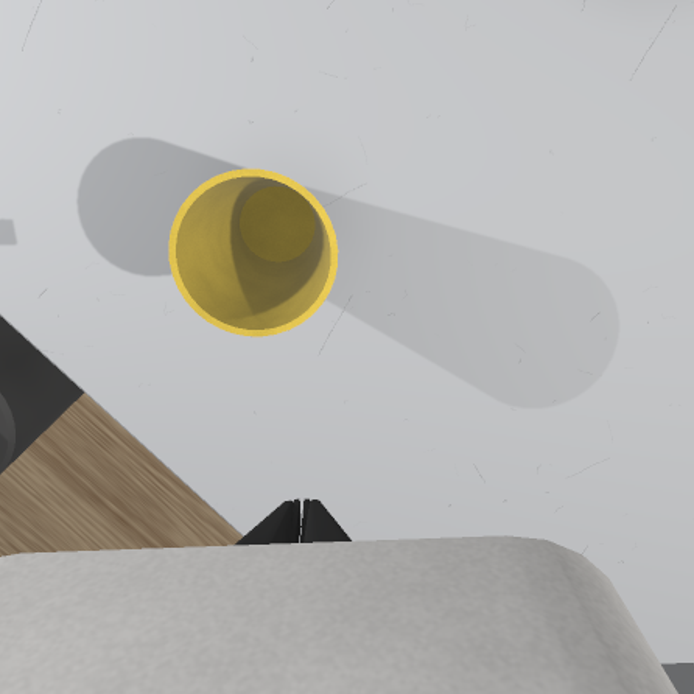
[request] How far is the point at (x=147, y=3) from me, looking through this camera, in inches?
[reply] around 13.5 inches
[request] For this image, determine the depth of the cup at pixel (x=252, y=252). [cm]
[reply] around 37.7 centimetres
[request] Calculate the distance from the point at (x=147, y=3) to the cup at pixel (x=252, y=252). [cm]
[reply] around 14.3 centimetres
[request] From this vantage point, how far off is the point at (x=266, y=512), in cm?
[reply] around 43.4 centimetres
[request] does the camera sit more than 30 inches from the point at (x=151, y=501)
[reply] yes
